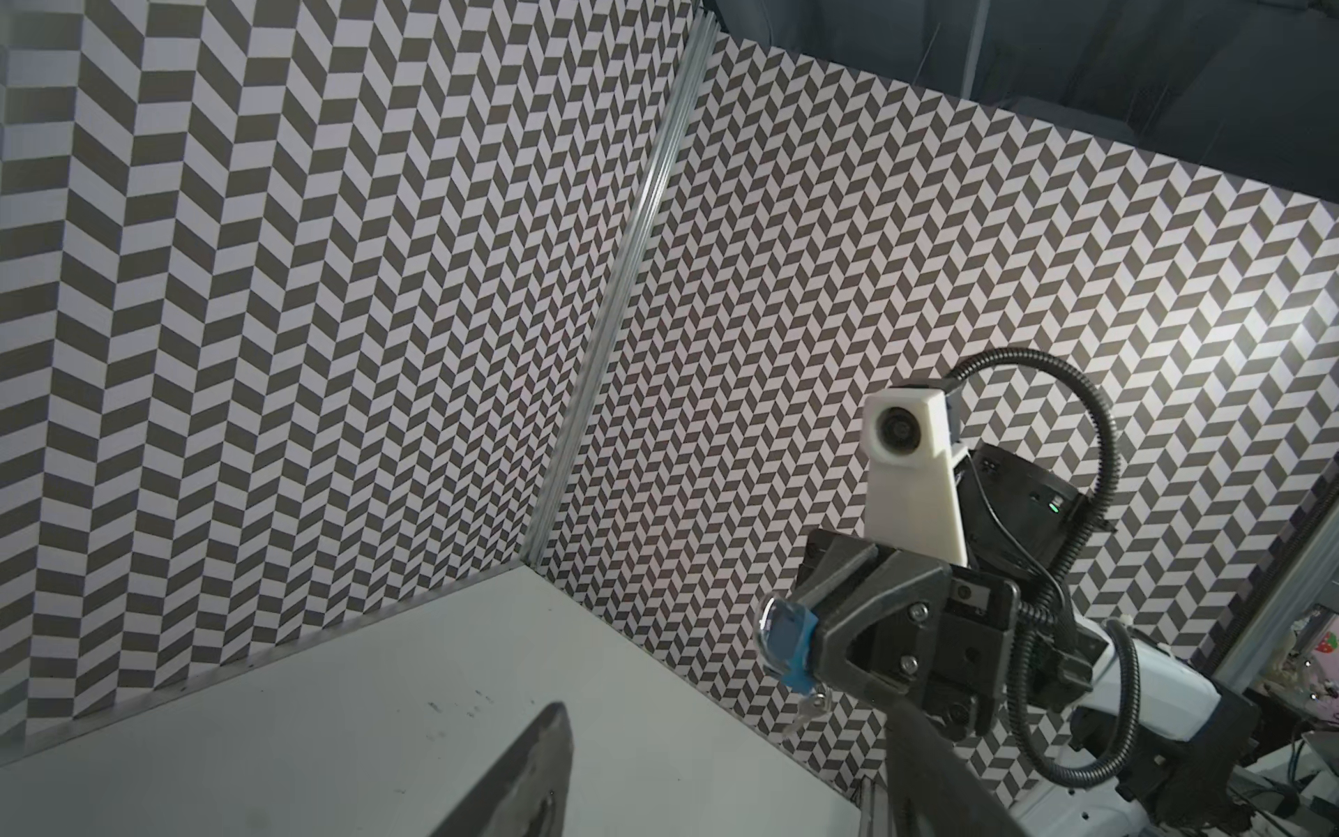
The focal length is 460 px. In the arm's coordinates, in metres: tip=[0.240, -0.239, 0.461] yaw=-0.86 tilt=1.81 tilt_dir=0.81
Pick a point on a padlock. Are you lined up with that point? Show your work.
Padlock: pixel (790, 642)
Going straight down, the gripper lands: below the image
Error right in the image ≈ 0.028 m
Error up in the image ≈ 0.056 m
Image right, in the arm's axes = (cos(yaw), sin(yaw)) = (cos(-0.86), sin(-0.86)) = (0.652, -0.758)
Image up, in the arm's axes = (-sin(yaw), cos(yaw)) = (0.758, 0.652)
Move = error right × image right + error up × image up = 0.028 × (0.652, -0.758) + 0.056 × (0.758, 0.652) = (0.061, 0.015) m
Goal = tip + move = (0.240, -0.239) + (0.061, 0.015) = (0.301, -0.224) m
Length of the move = √(0.061² + 0.015²) = 0.063 m
Lined up (within 0.02 m)? 0.063 ≥ 0.02, so no
